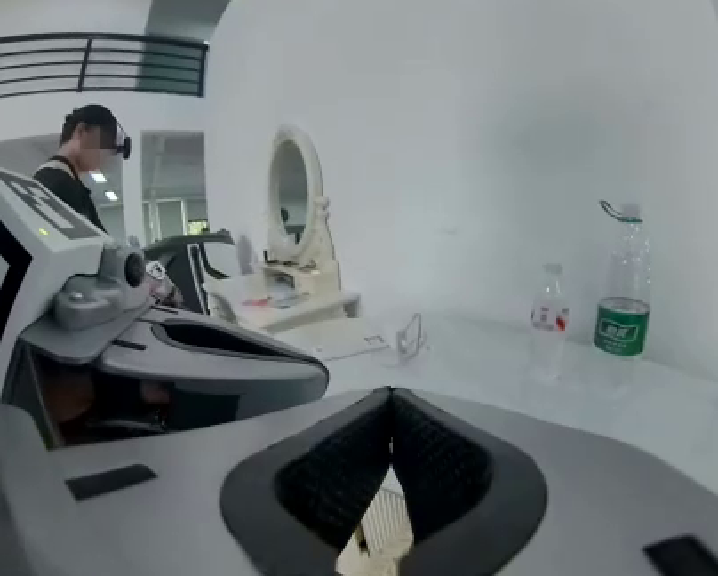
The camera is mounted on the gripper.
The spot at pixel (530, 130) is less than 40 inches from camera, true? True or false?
True
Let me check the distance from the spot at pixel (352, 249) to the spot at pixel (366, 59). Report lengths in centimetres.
73.1 centimetres
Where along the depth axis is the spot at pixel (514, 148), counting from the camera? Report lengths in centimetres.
53.9 centimetres
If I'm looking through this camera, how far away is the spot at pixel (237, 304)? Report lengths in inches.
43.0 inches
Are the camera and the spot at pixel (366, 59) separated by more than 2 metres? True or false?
False
